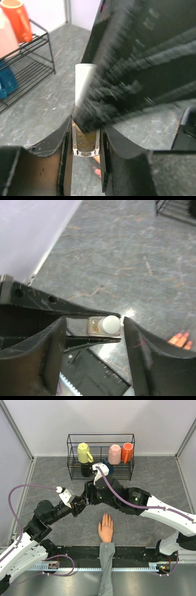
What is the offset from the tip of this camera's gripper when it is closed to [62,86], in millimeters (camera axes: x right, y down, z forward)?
(-119, -63, 425)

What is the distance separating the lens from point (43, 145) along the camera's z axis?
0.081 metres

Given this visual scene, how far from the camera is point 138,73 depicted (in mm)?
68

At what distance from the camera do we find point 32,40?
1.496 feet

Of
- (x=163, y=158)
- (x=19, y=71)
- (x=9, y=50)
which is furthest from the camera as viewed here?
(x=19, y=71)

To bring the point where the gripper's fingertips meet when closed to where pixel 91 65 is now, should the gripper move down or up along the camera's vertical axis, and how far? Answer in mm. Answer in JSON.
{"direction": "up", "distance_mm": 39}

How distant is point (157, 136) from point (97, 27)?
16.80 inches

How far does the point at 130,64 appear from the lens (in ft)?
0.226

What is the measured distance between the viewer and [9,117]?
0.472 meters

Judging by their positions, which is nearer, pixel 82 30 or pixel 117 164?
pixel 117 164

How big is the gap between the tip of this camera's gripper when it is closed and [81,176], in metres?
0.291

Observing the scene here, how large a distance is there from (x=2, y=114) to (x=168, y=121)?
20.40 inches

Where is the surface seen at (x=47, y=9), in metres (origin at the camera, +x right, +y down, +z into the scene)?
(-0.253, -0.441, 0.777)

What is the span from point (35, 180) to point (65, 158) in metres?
0.040

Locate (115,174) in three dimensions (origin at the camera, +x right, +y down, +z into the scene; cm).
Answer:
(0.8, 3.4, 7.2)

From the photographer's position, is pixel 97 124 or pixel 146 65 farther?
pixel 97 124

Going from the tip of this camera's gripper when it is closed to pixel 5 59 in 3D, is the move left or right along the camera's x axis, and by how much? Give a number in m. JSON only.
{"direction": "left", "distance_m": 0.258}

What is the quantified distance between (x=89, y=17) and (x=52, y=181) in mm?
928

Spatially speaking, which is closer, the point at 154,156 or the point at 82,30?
the point at 154,156

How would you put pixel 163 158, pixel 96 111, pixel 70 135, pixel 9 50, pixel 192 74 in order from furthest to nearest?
pixel 9 50
pixel 70 135
pixel 96 111
pixel 192 74
pixel 163 158

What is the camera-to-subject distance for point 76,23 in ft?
3.035

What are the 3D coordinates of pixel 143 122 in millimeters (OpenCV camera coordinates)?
(138, 75, 499)

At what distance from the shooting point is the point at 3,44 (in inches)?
15.94

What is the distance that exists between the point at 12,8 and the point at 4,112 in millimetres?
301

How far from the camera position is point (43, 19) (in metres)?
0.781

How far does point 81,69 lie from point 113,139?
4.6 cm

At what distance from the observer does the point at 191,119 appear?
50.9cm
